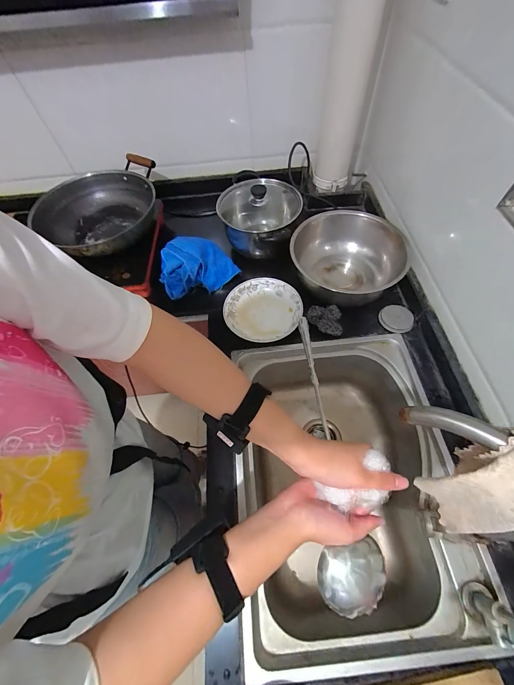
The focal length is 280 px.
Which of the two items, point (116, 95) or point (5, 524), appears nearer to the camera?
point (5, 524)

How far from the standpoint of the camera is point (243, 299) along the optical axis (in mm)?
710

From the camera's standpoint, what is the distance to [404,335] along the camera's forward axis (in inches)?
25.08

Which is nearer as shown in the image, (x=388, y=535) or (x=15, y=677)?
(x=15, y=677)

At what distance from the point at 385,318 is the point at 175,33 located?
70.5cm

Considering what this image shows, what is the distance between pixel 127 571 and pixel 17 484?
0.924 feet

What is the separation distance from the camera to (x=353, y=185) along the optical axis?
83.2 centimetres

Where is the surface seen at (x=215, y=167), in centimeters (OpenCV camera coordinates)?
(-11.6, -50.4, 80.3)

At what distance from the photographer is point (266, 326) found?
2.191ft

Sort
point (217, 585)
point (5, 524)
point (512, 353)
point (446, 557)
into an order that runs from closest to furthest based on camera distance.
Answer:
point (5, 524) → point (217, 585) → point (446, 557) → point (512, 353)

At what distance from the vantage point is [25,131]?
3.669ft

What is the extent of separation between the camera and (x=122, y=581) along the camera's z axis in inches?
15.21

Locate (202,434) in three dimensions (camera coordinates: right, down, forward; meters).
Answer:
(-0.194, 0.334, 1.019)

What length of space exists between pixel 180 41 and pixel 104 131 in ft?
1.574

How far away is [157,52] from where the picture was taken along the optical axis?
56.6 cm

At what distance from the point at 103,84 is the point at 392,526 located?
1356 mm

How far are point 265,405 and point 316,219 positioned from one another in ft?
1.812

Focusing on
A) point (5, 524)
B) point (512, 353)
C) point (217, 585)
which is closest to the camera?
point (5, 524)

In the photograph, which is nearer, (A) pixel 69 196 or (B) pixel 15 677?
(B) pixel 15 677

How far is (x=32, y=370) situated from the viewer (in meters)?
0.247

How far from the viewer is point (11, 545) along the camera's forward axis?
199 millimetres

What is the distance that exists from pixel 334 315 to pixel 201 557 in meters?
0.515

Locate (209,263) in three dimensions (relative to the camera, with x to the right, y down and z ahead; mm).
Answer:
(-122, -210, 746)
